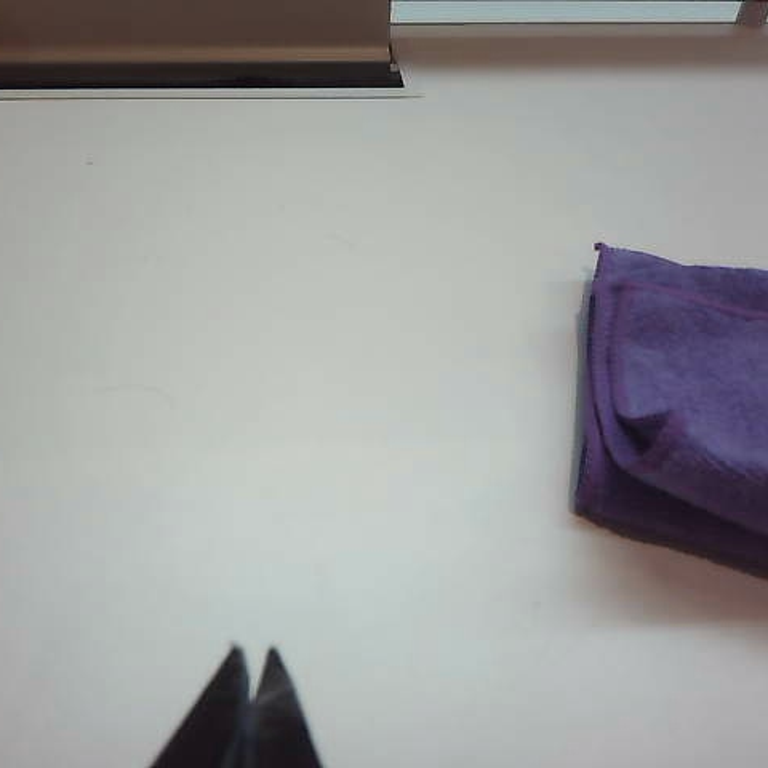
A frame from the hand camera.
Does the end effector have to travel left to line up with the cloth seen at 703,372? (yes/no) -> No.
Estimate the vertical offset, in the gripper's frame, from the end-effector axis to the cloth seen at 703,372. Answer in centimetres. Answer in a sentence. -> For the arm to point straight at the cloth seen at 703,372, its up/down shift in gripper coordinates is 5.0 centimeters down.
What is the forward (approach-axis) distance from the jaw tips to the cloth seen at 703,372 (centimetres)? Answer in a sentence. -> Only counting the approach direction, the cloth seen at 703,372 is forward of the fingertip plane by 18.2 centimeters.
